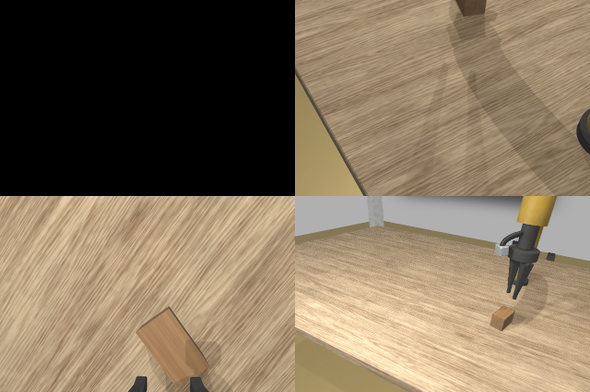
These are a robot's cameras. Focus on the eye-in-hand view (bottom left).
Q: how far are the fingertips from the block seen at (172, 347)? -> 63 mm
